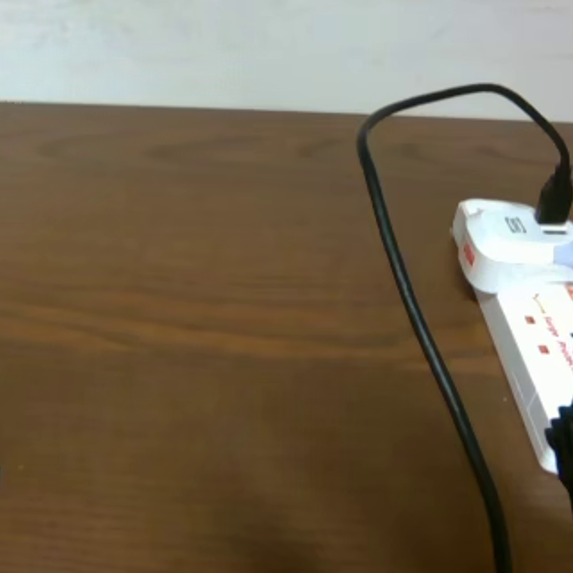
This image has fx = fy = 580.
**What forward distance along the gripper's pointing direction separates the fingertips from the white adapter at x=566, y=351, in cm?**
17.8 centimeters.

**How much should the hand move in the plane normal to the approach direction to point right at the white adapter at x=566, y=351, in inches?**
Right: 6.4 inches / down: 4.0 inches.

